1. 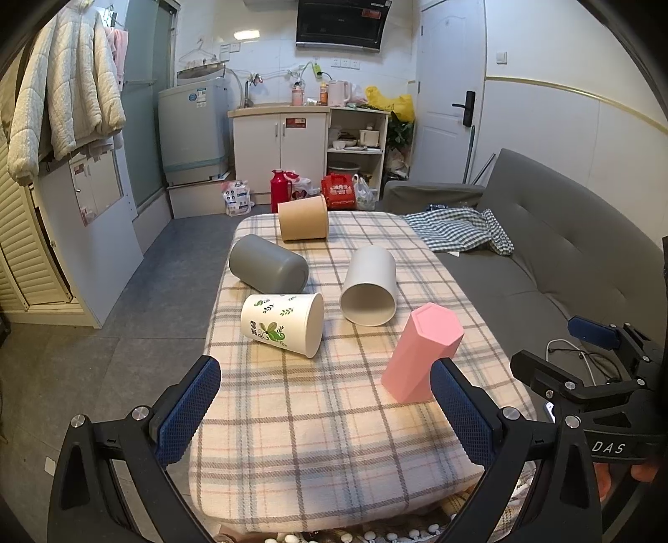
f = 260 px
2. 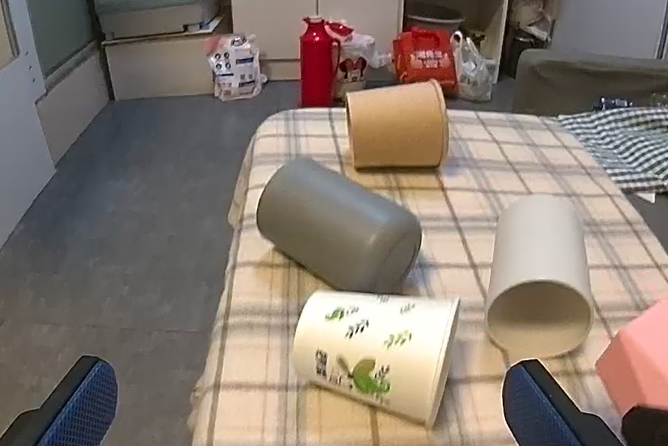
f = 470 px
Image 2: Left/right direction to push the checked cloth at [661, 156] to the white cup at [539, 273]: left.
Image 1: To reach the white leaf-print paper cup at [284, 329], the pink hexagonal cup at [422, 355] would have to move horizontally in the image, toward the left.
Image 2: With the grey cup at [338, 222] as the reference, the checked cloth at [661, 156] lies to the right in the picture.
